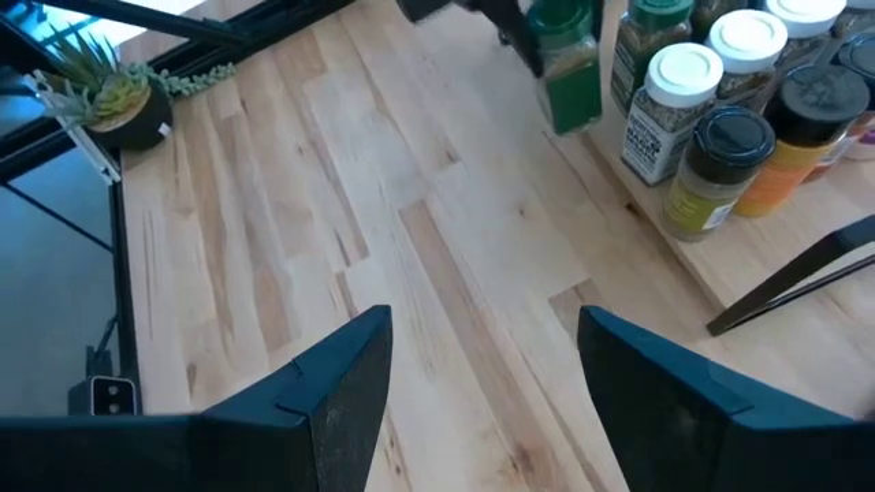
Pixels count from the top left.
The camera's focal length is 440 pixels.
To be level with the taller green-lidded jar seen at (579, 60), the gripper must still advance 24.6 cm.
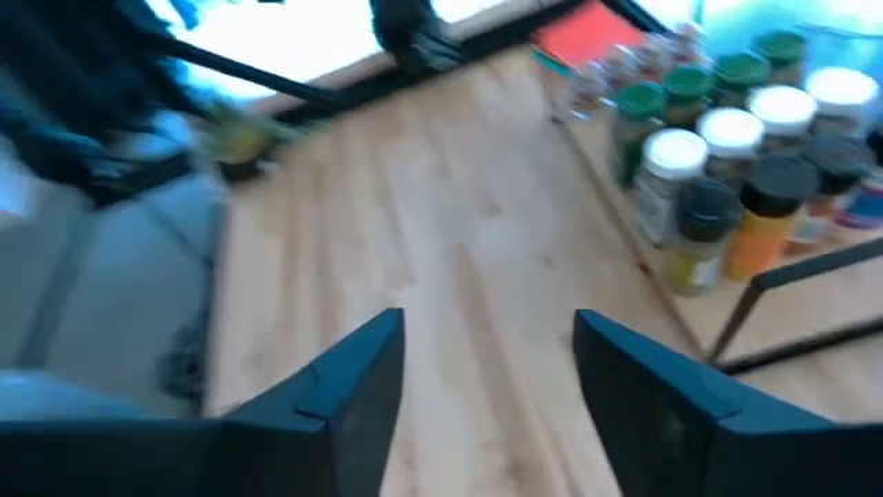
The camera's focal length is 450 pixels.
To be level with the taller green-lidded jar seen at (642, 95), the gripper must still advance 34.0 cm.
